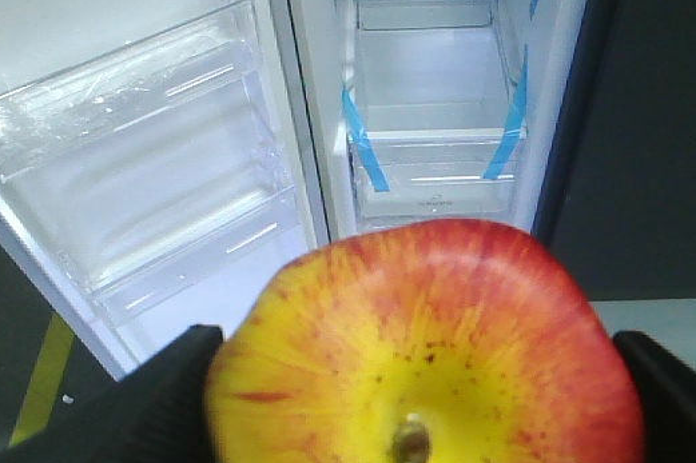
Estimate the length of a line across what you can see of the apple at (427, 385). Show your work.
True size ≈ 6.3 cm
Endpoints: (206, 385), (632, 385)
Size in the image = 632 − 206 = 426 px
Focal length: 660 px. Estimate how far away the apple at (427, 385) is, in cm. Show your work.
Distance from the camera = focal length × true size ÷ size in the image = 660 × 6.3 ÷ 426 = 9.8 cm
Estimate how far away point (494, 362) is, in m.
0.097
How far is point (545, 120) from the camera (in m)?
1.018
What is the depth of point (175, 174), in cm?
79.0
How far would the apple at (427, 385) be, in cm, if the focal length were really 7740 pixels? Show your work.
Distance from the camera = focal length × true size ÷ size in the image = 7740 × 6.3 ÷ 426 = 114.5 cm
